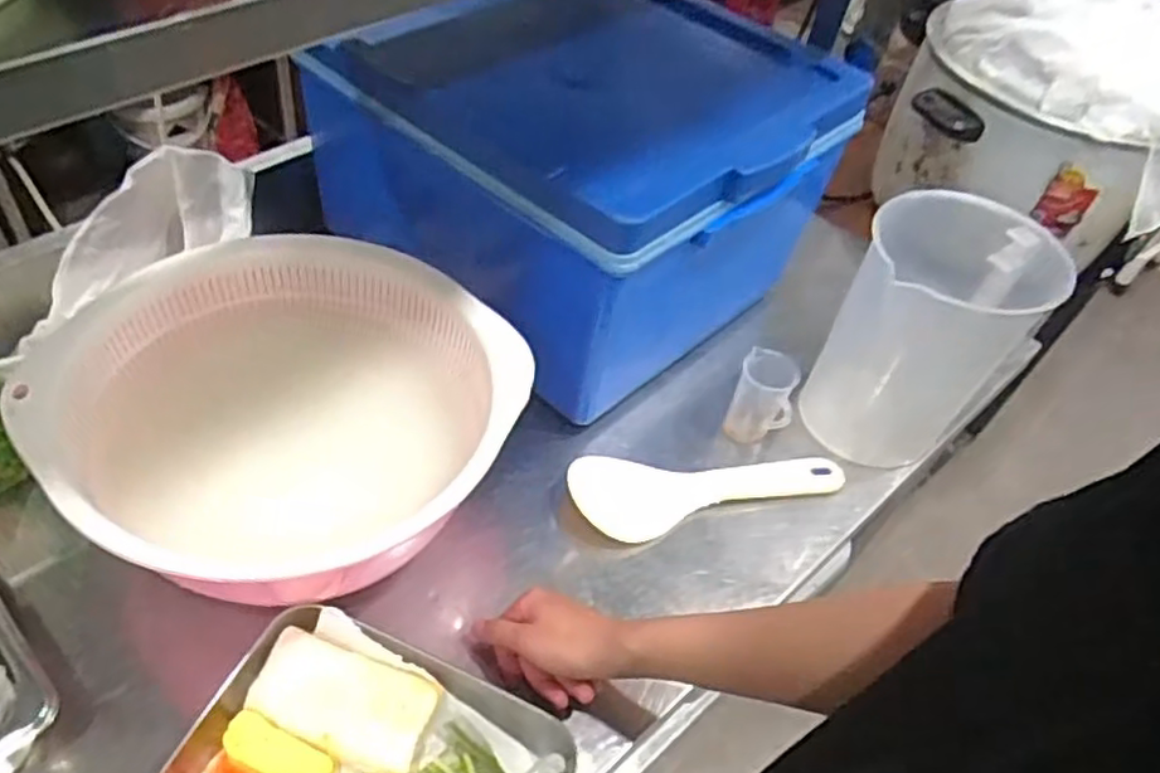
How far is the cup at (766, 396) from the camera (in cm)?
80.1
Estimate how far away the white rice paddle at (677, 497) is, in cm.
77.9
